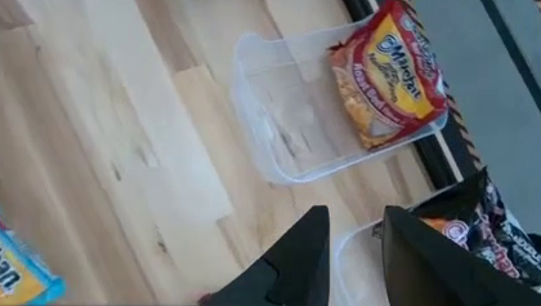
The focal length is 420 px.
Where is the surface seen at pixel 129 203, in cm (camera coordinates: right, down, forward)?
(-12.6, 4.6, 39.1)

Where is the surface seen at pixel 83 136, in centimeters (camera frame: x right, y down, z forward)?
(-16.7, -1.5, 39.3)

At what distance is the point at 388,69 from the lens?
40.7cm

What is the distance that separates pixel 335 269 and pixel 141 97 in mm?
261

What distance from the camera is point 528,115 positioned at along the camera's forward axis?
5.419ft

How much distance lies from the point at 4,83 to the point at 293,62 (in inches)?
10.71

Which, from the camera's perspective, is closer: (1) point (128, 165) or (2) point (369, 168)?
(1) point (128, 165)

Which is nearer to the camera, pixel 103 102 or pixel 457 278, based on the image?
pixel 457 278

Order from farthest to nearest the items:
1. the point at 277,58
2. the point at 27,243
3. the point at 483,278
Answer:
1. the point at 277,58
2. the point at 27,243
3. the point at 483,278

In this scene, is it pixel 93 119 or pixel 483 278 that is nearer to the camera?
pixel 483 278

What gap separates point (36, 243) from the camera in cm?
36.5

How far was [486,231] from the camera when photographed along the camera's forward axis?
362 millimetres

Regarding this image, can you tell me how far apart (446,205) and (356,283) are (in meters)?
0.128

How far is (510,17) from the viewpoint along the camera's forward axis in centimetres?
173.7

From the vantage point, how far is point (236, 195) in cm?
41.9

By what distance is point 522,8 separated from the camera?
1.768 meters

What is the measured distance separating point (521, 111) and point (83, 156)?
1.771 meters

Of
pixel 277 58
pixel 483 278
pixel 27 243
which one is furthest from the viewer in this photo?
pixel 277 58

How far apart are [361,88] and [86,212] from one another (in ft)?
0.948

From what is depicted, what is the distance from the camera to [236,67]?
17.50 inches

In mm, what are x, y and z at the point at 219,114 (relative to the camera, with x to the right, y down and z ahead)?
(-50, -40, 431)

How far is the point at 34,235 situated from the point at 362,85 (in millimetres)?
333

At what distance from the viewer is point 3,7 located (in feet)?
1.302
